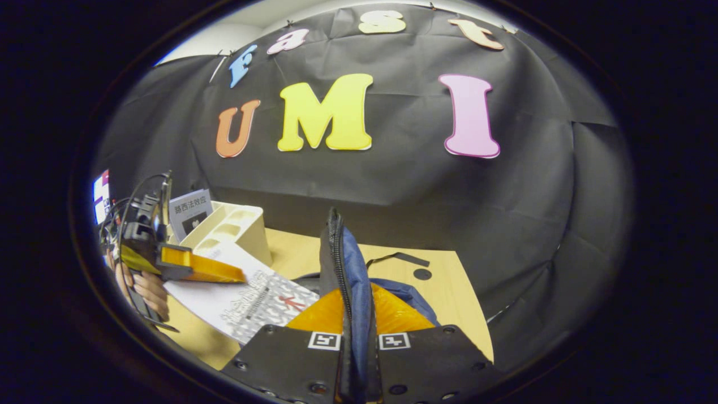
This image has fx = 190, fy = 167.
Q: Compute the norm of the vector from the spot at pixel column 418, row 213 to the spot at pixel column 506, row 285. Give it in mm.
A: Estimated: 486 mm.
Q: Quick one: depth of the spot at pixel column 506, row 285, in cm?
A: Looks like 45.8 cm.
